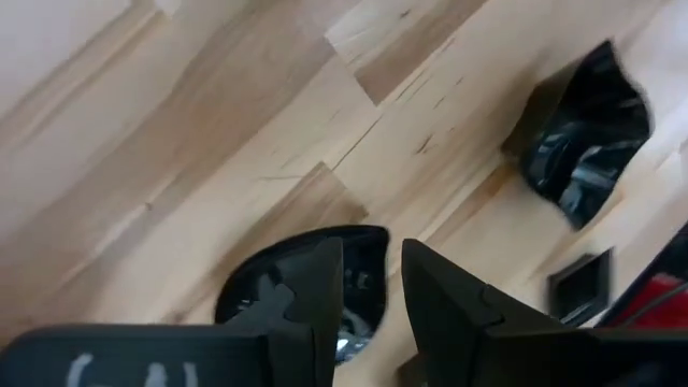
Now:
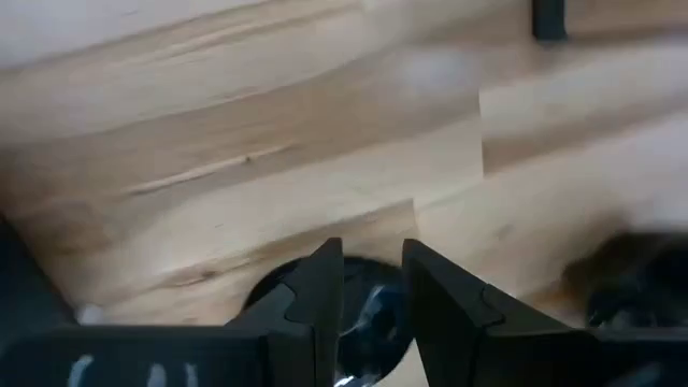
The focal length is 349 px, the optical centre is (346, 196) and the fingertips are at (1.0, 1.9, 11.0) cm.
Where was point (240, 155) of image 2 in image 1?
[138, 205]
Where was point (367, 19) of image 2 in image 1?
[179, 24]
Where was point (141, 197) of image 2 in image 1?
[71, 288]
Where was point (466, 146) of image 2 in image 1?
[343, 89]
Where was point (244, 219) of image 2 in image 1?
[178, 258]
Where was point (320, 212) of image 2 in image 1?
[242, 217]
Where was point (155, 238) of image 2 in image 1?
[108, 315]
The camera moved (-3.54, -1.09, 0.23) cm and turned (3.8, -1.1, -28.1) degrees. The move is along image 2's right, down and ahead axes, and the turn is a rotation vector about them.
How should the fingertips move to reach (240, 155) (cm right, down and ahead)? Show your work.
Match in image 1: (138, 205)
Lens distortion: small
Corrected for the turn = (138, 205) rotated by (-3.8, 1.1, 28.1) degrees = (162, 131)
Disparity in x = 162 − 240 = -78 px
Pixels from centre = 162 − 346 = -184 px
Depth = (focal length × move right − pixels from centre × move ahead) ÷ disparity = (349 × (-3.54) − (-184) × 0.23) ÷ (-78) = (-1235.46 − (-42.32)) ÷ (-78) = -1193.14 ÷ (-78) = 15.3 cm
Right of the camera = (x − centre x) × depth ÷ focal length = (240 − 346) × 15.3 ÷ 349 = -4.6 cm
Down from the camera = (y − centre y) × depth ÷ focal length = (155 − 196) × 15.3 ÷ 349 = -1.8 cm
Offset = (right, down, depth) − fingertips = (-4.6, -1.8, 15.3) − (1.0, 1.9, 11.0) = (-5.6, -3.7, 4.3) cm
Between the fingers? no
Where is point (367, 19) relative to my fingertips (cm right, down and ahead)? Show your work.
Match in image 1: (179, 24)
Lens distortion: small
Corrected for the turn = (179, 24) rotated by (-3.8, 1.1, 28.1) degrees = (283, -2)
Disparity in x = 283 − 367 = -84 px
Pixels from centre = 283 − 346 = -63 px
Depth = (focal length × move right − pixels from centre × move ahead) ÷ disparity = (349 × (-3.54) − (-63) × 0.23) ÷ (-84) = (-1235.46 − (-14.49)) ÷ (-84) = -1220.97 ÷ (-84) = 14.5 cm
Right of the camera = (x − centre x) × depth ÷ focal length = (367 − 346) × 14.5 ÷ 349 = 0.9 cm
Down from the camera = (y − centre y) × depth ÷ focal length = (19 − 196) × 14.5 ÷ 349 = -7.4 cm
Offset = (right, down, depth) − fingertips = (0.9, -7.4, 14.5) − (1.0, 1.9, 11.0) = (-0.1, -9.3, 3.5) cm
Between the fingers? no
